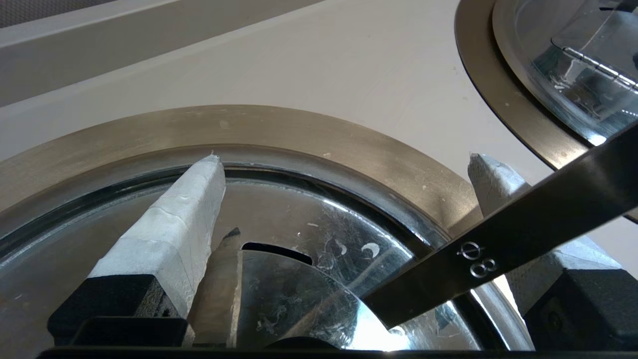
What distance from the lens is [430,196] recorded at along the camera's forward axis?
151 millimetres

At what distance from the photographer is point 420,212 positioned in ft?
0.479

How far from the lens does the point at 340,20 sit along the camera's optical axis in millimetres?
239

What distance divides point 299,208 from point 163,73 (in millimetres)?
127

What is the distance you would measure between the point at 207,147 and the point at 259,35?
0.357 feet

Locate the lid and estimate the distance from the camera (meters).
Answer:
(319,225), 0.145 meters

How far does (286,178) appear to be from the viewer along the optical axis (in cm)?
15.4

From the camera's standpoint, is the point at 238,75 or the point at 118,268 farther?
the point at 238,75

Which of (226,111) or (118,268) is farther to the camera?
(226,111)

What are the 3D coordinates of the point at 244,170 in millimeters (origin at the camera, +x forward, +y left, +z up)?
(154, 36, 6)

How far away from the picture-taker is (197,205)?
83 mm

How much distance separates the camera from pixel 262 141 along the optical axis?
16.1 cm

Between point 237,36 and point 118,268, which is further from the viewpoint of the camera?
point 237,36

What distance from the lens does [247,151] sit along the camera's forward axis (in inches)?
6.20

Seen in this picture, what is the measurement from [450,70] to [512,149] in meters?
0.070

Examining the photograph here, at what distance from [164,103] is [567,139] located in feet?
0.775

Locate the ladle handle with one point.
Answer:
(503, 244)

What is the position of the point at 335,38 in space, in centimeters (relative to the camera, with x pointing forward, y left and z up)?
(22.8, -1.1, 10.2)

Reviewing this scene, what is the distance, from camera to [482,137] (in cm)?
19.1
